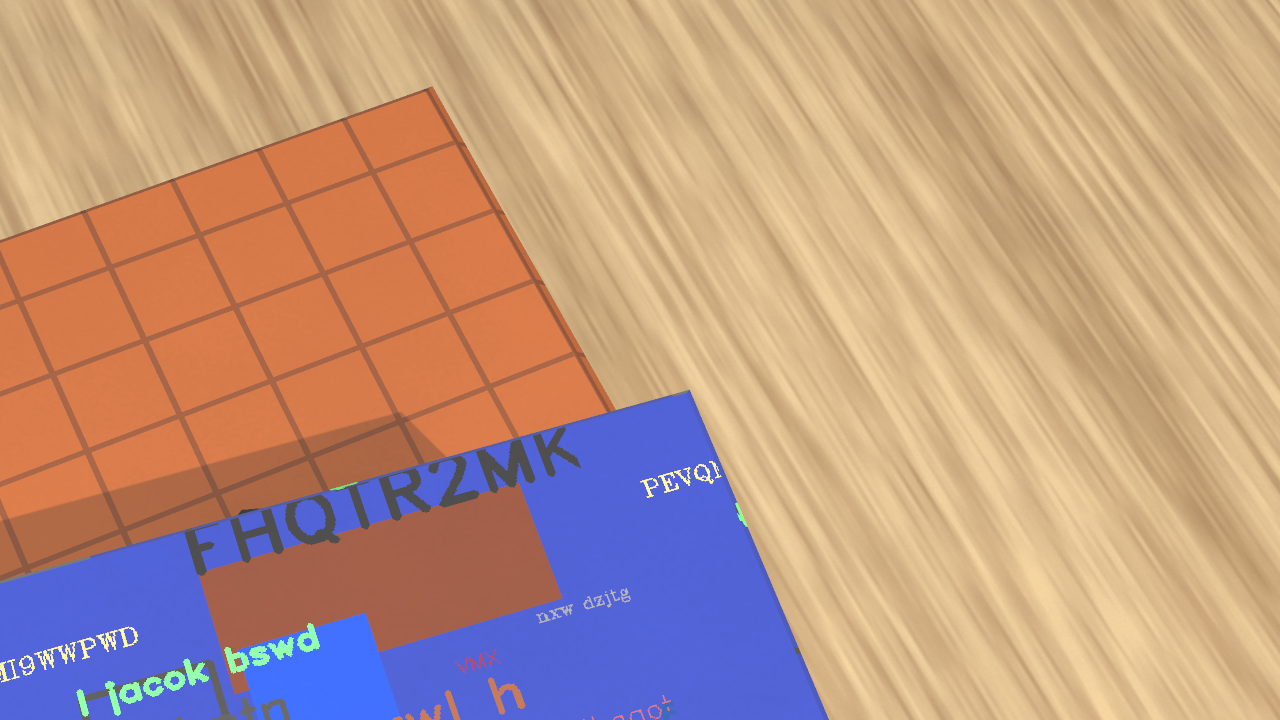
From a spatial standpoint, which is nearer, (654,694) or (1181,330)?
(654,694)

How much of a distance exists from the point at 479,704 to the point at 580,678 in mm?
12

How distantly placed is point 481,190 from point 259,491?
2.65 inches

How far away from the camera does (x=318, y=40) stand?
1.299 m

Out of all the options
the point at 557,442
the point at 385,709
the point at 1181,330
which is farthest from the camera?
the point at 1181,330

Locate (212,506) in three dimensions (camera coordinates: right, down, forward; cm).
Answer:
(-6.6, 2.3, 42.0)

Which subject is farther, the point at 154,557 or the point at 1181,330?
the point at 1181,330

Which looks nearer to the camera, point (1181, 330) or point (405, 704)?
point (405, 704)

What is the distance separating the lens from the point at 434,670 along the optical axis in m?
0.320

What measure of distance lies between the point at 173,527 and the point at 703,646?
0.407 ft

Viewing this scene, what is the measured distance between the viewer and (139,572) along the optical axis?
324 mm

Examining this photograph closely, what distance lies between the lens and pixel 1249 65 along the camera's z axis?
132.1 cm

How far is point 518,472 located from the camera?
33.5 cm

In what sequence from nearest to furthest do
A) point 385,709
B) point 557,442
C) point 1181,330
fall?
1. point 385,709
2. point 557,442
3. point 1181,330

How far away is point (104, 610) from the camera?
322 millimetres

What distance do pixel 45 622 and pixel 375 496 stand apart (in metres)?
0.042

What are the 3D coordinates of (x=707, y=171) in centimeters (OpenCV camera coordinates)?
(3.2, -8.8, 127.0)

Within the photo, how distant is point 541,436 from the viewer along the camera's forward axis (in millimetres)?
337

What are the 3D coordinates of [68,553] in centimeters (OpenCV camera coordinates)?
(-8.7, 3.0, 41.5)

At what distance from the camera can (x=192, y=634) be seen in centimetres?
32.1

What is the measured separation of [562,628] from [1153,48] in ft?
3.442

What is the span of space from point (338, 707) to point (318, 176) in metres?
0.157

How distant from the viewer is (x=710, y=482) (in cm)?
33.5
